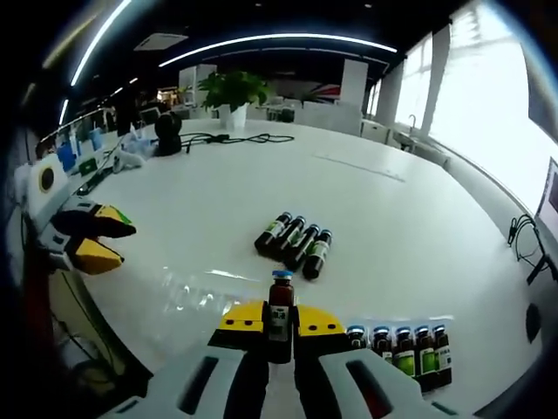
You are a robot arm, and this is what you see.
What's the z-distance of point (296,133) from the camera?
79.0 centimeters.
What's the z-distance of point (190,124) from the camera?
96.0 centimeters.
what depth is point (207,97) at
67.5 centimeters.
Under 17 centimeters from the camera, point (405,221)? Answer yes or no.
No.
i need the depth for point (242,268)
18.7 centimeters.
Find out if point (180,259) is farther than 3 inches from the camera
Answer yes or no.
Yes.
